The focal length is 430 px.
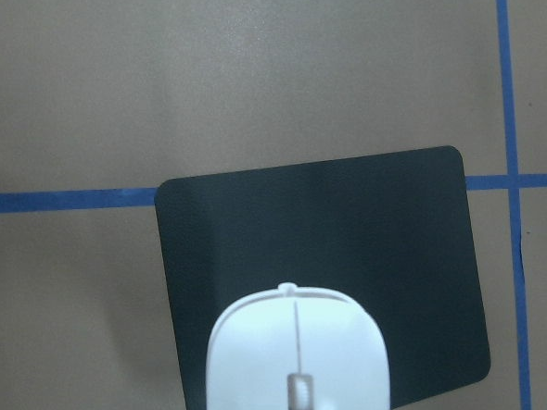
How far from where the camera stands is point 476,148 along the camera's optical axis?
1.010 ft

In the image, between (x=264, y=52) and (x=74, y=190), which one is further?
(x=264, y=52)

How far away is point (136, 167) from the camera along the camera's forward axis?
0.236 m

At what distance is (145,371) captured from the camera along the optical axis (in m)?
0.233

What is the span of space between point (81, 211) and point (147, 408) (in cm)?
11.4

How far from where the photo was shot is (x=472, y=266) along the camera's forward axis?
30.2 centimetres

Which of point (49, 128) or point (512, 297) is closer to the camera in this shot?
point (49, 128)

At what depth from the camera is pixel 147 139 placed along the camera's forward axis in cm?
23.8

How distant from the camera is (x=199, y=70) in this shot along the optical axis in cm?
24.8

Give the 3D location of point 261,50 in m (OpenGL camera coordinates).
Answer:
(-0.007, 0.093, -0.261)

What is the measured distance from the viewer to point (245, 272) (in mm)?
252

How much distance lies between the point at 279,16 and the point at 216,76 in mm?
56

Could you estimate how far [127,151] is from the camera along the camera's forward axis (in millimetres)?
234

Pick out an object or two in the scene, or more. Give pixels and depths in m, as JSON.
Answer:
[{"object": "mouse", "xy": [294, 359], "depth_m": 0.146}, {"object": "mat", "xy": [339, 230], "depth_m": 0.271}]

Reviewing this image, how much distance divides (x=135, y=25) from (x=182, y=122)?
0.058 metres

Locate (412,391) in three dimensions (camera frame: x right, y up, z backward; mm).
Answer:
(91, -123, -284)

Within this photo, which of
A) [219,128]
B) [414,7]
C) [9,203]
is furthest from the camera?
[414,7]

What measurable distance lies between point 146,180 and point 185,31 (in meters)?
0.088
